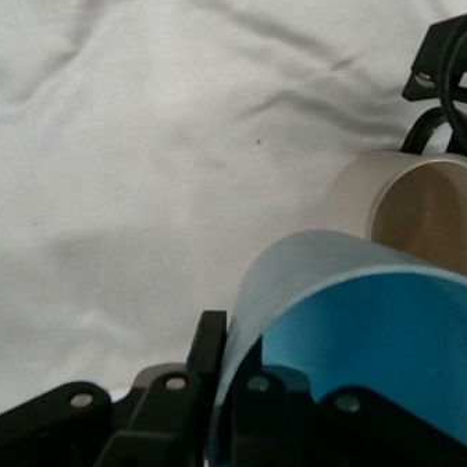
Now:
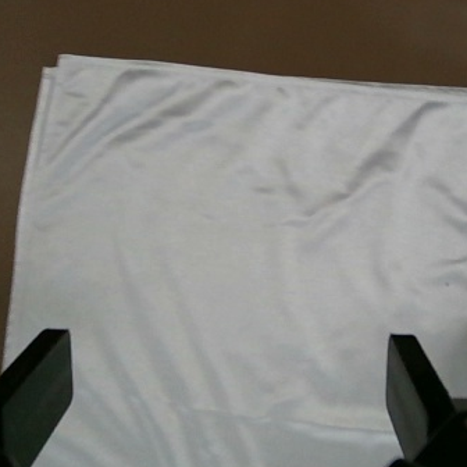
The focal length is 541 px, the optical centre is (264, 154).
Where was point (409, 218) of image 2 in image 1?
[180, 63]
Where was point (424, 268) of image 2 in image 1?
[221, 129]
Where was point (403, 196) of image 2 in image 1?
[162, 32]
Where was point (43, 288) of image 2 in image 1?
out of view
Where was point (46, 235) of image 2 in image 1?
out of view
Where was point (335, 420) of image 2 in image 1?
hidden
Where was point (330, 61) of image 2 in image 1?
out of view
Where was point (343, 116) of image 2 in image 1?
out of view
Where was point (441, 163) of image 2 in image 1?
out of view
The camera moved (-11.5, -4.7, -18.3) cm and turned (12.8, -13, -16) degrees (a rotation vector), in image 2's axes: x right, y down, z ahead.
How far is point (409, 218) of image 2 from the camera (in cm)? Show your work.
Match in image 1: (180, 63)
Lens distortion: small
Corrected for the turn = (180, 63) rotated by (-12.8, 13, 16) degrees = (314, 182)
Disparity in x = 314 - 409 = -95 px
Pixels from centre = 314 - 264 = 50 px
Depth = (focal length * move right - pixels from centre * move ahead) / disparity = (541 * (-11.5) - 50 * (-18.3)) / (-95) = (-6221.5 - (-915)) / (-95) = -5306.5 / (-95) = 55.9 cm
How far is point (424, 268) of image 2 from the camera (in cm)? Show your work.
Match in image 1: (221, 129)
Lens distortion: small
Corrected for the turn = (221, 129) rotated by (-12.8, 13, 16) degrees = (335, 256)
Disparity in x = 335 - 424 = -89 px
Pixels from centre = 335 - 264 = 71 px
Depth = (focal length * move right - pixels from centre * move ahead) / disparity = (541 * (-11.5) - 71 * (-18.3)) / (-89) = (-6221.5 - (-1299.3)) / (-89) = -4922.2 / (-89) = 55.3 cm
